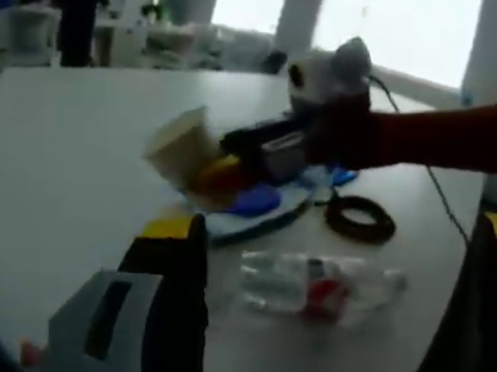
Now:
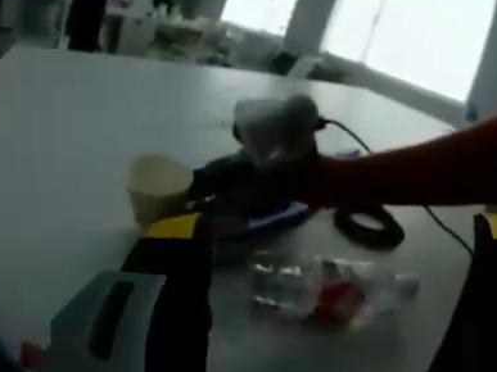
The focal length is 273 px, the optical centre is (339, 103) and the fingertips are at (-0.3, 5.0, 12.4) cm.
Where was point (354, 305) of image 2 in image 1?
[343, 303]
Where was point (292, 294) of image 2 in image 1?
[282, 292]
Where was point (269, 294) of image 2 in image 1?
[259, 292]
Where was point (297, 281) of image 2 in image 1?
[287, 279]
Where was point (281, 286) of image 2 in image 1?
[272, 284]
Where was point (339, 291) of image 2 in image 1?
[326, 290]
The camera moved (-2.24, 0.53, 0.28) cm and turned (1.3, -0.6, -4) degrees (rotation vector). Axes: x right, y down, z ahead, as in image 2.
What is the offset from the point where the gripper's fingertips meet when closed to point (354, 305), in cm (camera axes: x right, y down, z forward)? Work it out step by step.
In image 1: (343, 303)
Lens distortion: too large to triangulate
Estimated depth ≈ 19.8 cm
Right of the camera ≈ 1.4 cm
Down from the camera ≈ 18.4 cm
Offset = (right, down, depth) - fingertips = (1.4, 18.4, 19.8) - (-0.3, 5.0, 12.4) = (1.7, 13.4, 7.4) cm
If I closed now, would that point be between the fingertips? no
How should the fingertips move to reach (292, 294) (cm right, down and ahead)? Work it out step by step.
In image 1: (282, 292)
Lens distortion: too large to triangulate
Estimated depth ≈ 19.7 cm
Right of the camera ≈ -4.2 cm
Down from the camera ≈ 17.0 cm
Offset = (right, down, depth) - fingertips = (-4.2, 17.0, 19.7) - (-0.3, 5.0, 12.4) = (-3.9, 12.0, 7.3) cm
If I closed now, would that point be between the fingertips? no
